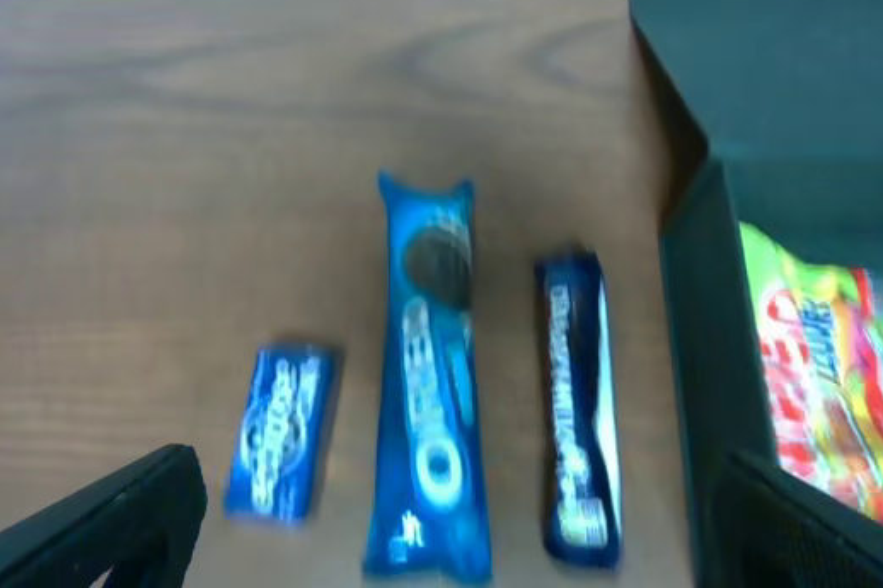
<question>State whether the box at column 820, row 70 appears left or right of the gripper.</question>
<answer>Right</answer>
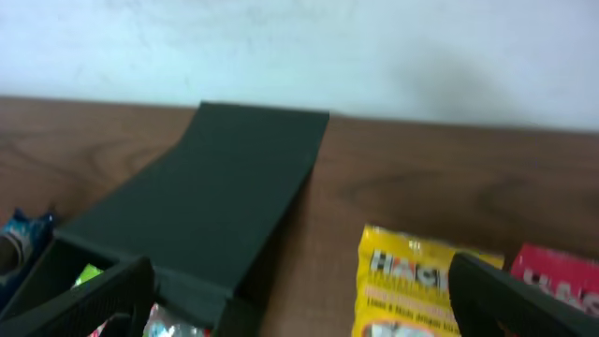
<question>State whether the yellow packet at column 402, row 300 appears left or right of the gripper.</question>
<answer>Right</answer>
